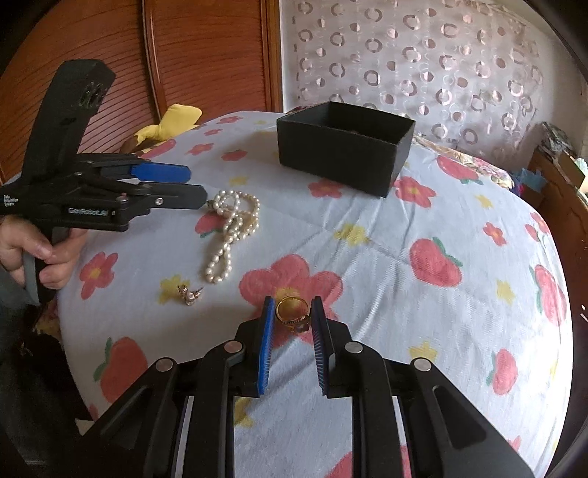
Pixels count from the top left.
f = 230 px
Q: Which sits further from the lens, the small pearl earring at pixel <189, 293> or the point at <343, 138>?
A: It would be the point at <343, 138>.
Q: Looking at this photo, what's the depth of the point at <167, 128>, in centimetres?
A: Roughly 55.7 centimetres from the viewpoint.
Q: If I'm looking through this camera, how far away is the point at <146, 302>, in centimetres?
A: 13.5 centimetres or so.
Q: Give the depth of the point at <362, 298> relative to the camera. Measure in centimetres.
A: 13.6 centimetres.
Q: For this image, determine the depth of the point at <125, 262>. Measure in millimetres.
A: It's roughly 159 millimetres from the lens.
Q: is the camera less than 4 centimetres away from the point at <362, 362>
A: No.
